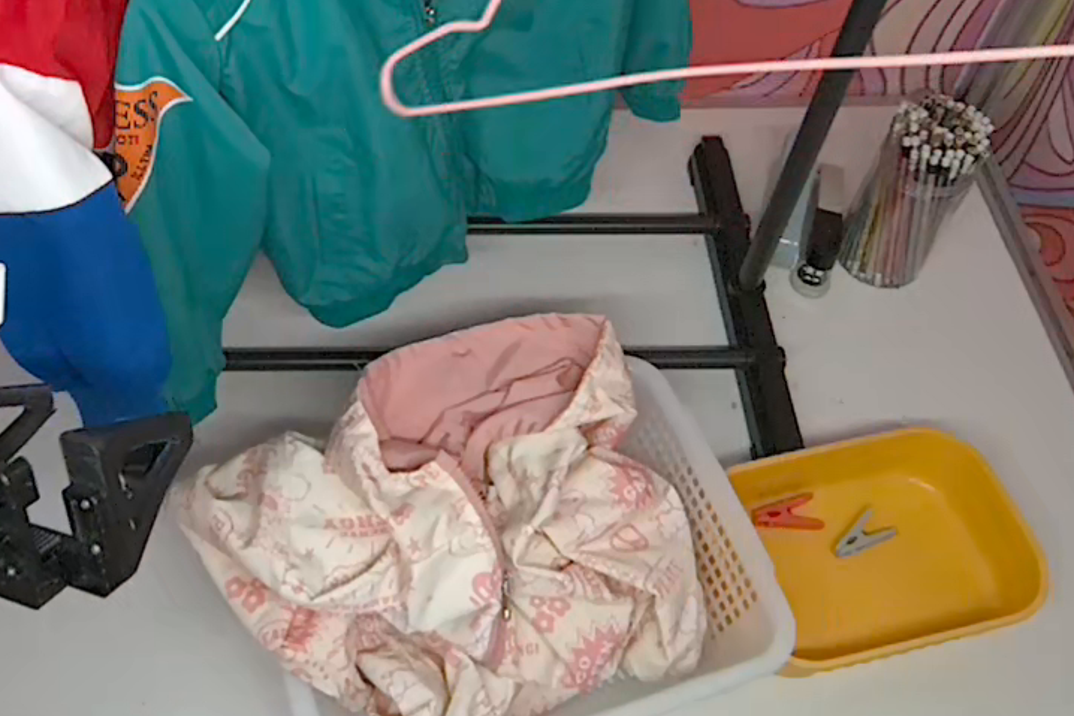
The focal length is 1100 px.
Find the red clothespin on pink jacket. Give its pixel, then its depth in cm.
(786, 511), 91.8 cm
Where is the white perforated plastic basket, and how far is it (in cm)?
(747, 637), 79.7 cm
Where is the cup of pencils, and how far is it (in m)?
(935, 145), 0.949 m
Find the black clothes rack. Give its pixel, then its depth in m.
(757, 254), 0.994 m
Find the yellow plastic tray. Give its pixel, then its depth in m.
(872, 546), 0.907 m
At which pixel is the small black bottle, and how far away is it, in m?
(824, 239), 1.055 m
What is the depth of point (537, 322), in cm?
89.4
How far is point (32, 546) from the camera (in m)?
0.435
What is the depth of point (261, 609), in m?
0.750
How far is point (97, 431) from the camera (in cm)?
44.9
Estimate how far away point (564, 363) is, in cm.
88.1
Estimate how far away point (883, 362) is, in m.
1.033
